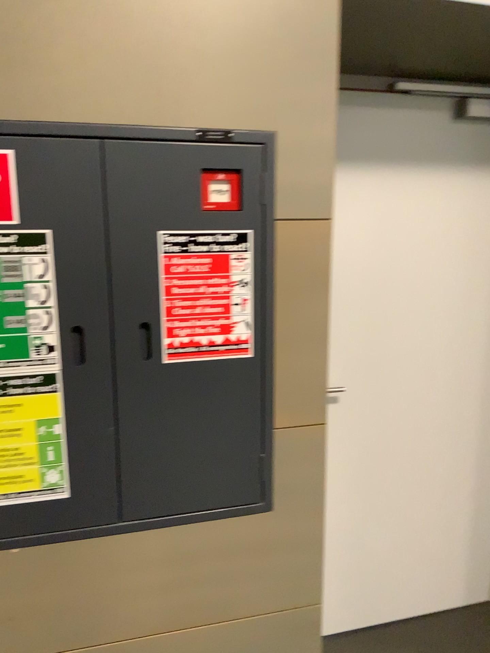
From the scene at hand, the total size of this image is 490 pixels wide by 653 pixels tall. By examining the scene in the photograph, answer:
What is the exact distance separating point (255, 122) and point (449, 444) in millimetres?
1509

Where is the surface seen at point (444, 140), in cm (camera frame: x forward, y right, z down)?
(186, 69, -62)

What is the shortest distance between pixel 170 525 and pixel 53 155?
88 centimetres

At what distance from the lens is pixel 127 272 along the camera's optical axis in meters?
1.17

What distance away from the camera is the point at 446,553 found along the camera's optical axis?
2174 mm

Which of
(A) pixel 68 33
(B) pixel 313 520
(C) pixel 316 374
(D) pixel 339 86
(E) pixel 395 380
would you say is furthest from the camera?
(E) pixel 395 380

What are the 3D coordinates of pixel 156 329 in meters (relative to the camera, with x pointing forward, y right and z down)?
(1.20, -0.20, 0.02)

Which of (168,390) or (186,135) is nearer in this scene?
(186,135)

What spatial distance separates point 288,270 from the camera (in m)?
1.26

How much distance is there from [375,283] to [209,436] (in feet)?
2.94

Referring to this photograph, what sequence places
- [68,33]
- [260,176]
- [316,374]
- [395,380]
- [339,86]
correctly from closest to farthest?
[68,33]
[260,176]
[316,374]
[339,86]
[395,380]

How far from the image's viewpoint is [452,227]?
191 cm

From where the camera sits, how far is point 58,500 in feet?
4.02

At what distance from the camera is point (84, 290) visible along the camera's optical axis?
45.5 inches

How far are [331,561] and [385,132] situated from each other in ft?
5.09

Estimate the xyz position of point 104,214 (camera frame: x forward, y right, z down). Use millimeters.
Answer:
(1136, -292, -220)

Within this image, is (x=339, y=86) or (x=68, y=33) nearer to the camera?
(x=68, y=33)

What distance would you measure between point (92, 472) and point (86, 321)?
35 centimetres

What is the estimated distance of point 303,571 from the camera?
1.43 meters

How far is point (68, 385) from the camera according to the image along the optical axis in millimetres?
1185

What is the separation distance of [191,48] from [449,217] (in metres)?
1.16

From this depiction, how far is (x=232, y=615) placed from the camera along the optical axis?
4.55ft

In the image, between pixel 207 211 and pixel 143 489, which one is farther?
pixel 143 489
